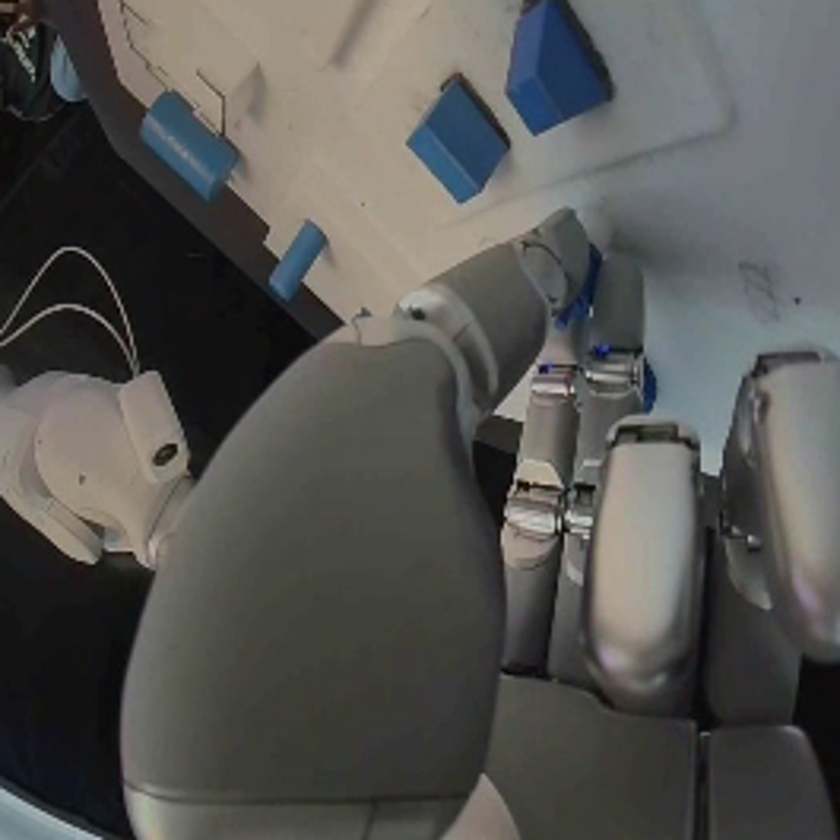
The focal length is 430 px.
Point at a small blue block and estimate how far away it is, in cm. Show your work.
Pixel: (458, 137)
Edges: (433, 109), (491, 176)
Size in pixels = √((491 - 433)² + (176 - 109)²) = 89 px
Physical size ≈ 2.0 cm
Depth = focal length · physical size / size in pixels = 430 · 2.0 / 89 = 9.7 cm
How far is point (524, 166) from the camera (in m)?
0.112
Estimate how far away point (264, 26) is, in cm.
12.3
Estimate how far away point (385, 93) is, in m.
0.119
